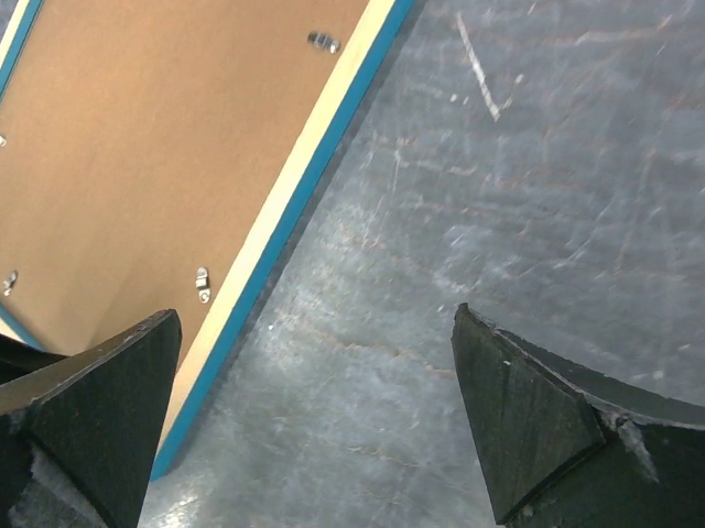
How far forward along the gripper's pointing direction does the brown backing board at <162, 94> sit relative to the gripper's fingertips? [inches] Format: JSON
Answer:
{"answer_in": 9.2}
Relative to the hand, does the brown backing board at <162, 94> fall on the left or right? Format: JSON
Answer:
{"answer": "left"}
